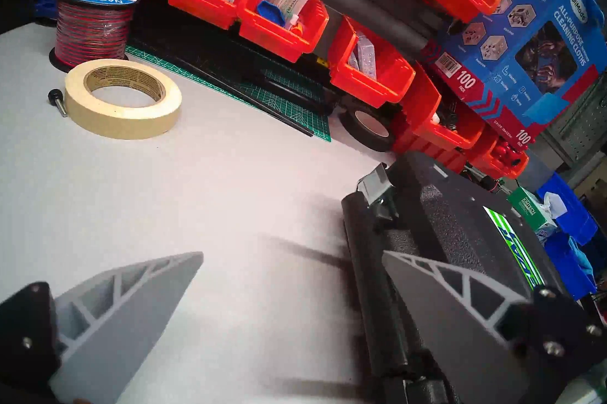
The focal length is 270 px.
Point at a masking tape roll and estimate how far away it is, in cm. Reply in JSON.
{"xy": [108, 120], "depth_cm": 21.6}
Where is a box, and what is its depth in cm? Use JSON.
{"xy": [520, 63], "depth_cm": 30.0}
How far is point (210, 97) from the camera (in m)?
0.352
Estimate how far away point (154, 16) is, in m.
0.414
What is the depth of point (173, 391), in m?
0.130
